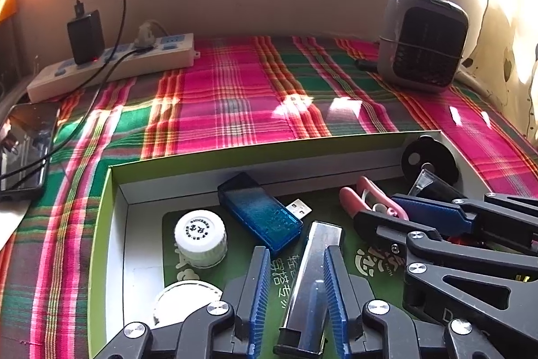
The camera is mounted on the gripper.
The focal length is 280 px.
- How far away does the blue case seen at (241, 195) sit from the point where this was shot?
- Estimated at 158 millimetres.
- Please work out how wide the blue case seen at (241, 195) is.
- Somewhere near 23 millimetres.
